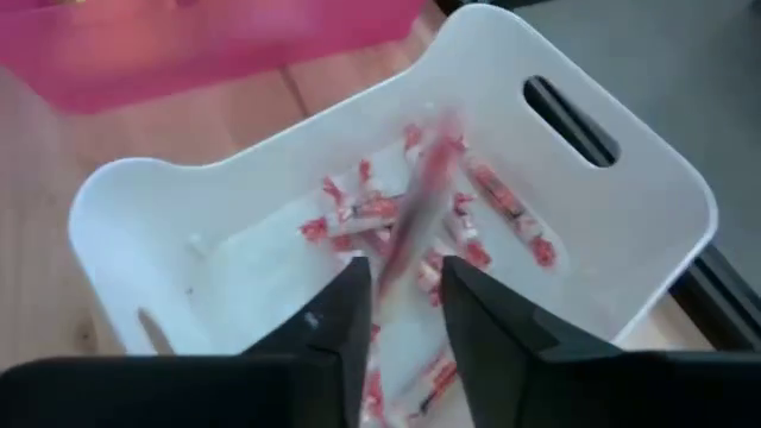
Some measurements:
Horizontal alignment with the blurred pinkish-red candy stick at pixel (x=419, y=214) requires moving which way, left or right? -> Right.
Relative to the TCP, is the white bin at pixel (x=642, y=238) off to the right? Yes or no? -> Yes.
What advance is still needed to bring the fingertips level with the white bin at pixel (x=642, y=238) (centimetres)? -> 5.0 cm along the approach axis.
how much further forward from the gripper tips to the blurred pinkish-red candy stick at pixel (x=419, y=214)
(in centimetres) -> The blurred pinkish-red candy stick at pixel (x=419, y=214): 9.5 cm.
